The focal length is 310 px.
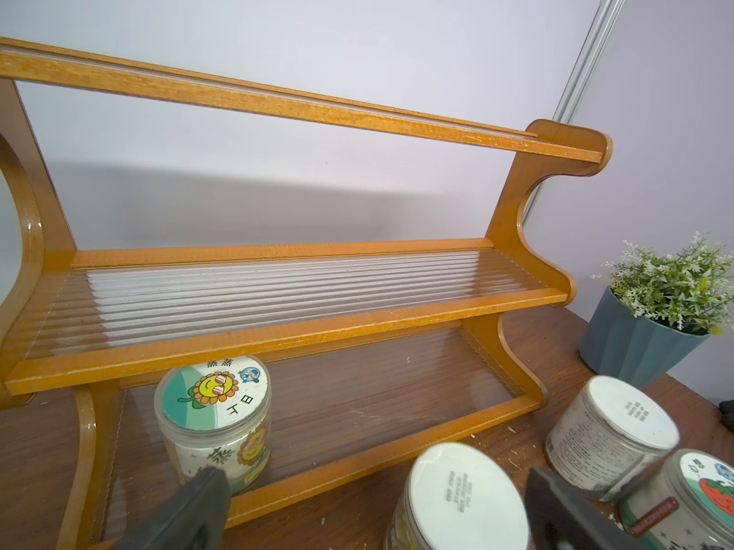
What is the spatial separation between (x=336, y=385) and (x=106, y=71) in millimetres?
327

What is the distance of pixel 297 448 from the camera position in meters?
0.310

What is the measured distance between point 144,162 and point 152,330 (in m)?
0.265

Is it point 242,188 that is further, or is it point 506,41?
point 506,41

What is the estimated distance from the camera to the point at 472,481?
21.3 cm

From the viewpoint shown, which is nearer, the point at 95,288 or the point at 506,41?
the point at 95,288

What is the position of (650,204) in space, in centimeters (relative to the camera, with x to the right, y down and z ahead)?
(52.6, -12.2, 57.4)

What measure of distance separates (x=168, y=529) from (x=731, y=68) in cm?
80.5

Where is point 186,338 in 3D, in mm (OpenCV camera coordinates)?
(-121, 41, 207)

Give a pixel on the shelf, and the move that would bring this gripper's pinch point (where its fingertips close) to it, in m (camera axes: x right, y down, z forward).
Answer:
(264,339), offset (-0.073, -0.014, 0.126)

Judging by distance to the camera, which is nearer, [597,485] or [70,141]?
[597,485]

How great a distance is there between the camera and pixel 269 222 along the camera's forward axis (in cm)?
49.3

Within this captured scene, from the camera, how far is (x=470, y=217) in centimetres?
73.1

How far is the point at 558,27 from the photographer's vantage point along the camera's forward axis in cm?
59.6

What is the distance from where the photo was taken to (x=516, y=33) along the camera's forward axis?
559 mm

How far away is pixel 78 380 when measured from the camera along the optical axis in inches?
6.71

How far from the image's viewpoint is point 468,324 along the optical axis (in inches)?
20.01

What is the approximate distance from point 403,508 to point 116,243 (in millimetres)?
446

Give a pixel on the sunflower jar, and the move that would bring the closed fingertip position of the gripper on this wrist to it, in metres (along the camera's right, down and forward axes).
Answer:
(216, 419), offset (-0.111, 0.041, 0.130)
